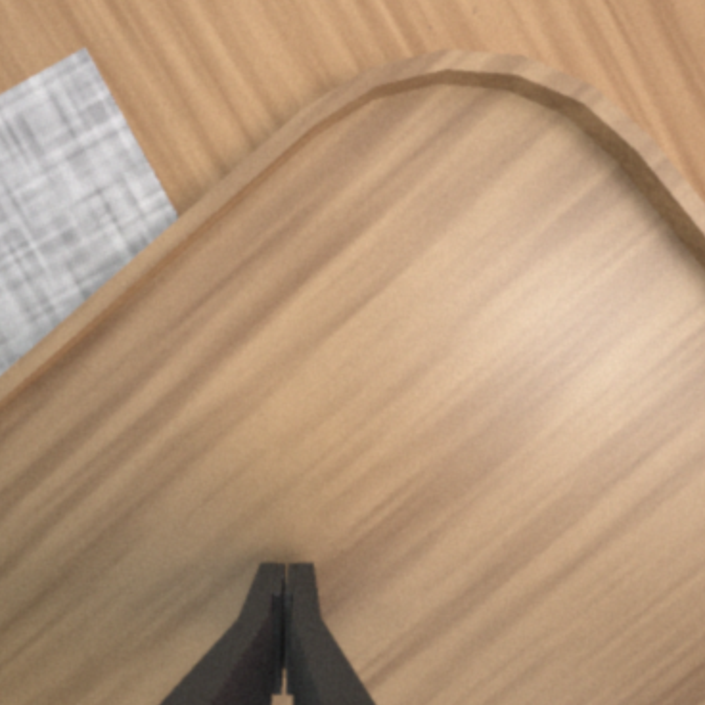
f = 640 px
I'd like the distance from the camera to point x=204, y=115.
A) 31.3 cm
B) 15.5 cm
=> B
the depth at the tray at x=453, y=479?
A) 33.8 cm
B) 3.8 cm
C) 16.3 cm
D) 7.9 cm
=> C
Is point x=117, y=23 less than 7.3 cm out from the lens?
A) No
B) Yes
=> A
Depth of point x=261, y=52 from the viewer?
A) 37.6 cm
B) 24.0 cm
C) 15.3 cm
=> C
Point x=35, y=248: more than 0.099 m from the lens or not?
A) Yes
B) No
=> A
